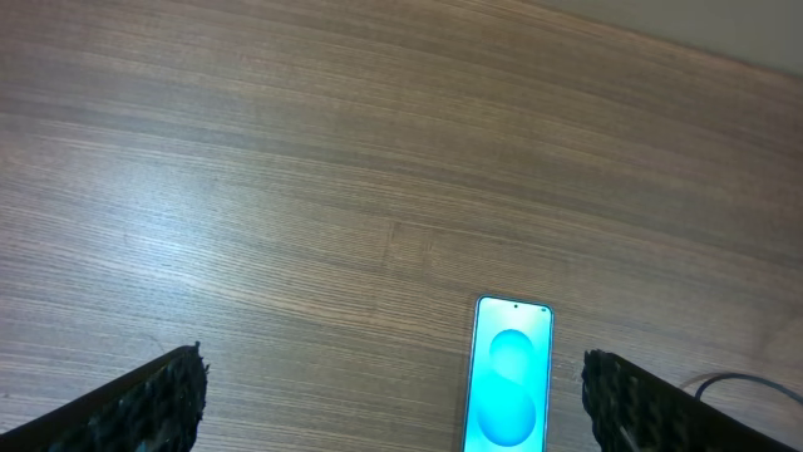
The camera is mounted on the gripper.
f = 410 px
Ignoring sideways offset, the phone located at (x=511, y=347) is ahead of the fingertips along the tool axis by 202 millimeters.
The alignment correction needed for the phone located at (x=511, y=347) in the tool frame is 95 millimeters right and 178 millimeters down.
